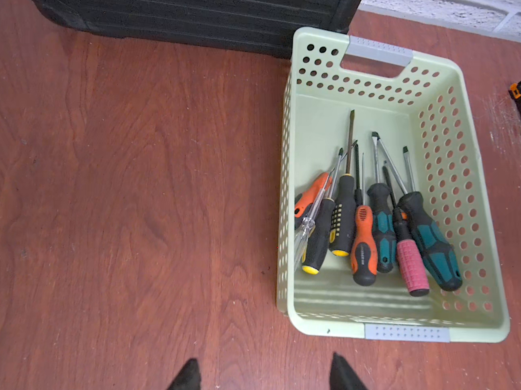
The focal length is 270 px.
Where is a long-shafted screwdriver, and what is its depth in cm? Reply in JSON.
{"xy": [342, 225], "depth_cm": 31.0}
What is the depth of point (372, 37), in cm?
44.0
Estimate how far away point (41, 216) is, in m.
0.28
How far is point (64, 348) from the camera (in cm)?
25.1
